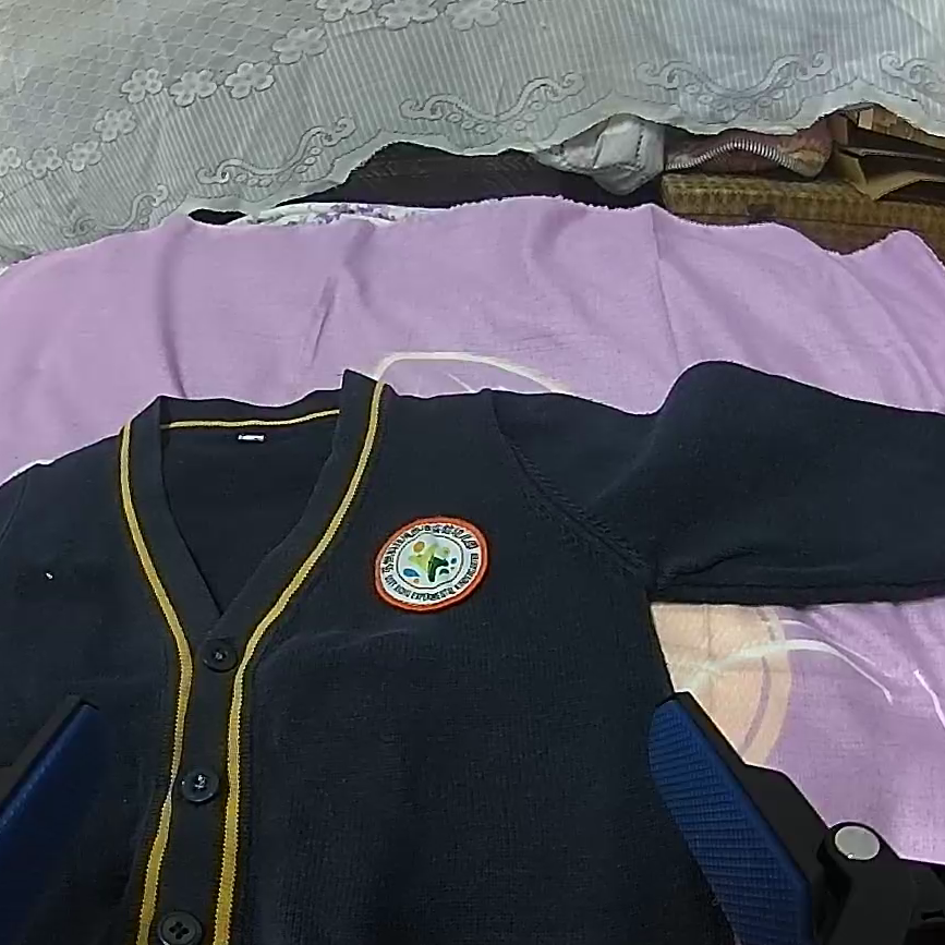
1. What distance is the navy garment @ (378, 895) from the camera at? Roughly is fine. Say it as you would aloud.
nineteen centimetres
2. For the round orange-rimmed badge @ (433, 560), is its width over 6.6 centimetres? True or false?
false
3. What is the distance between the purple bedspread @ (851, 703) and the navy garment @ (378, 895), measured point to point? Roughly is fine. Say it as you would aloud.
eighteen centimetres
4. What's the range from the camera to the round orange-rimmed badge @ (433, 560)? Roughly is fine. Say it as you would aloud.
twenty-nine centimetres
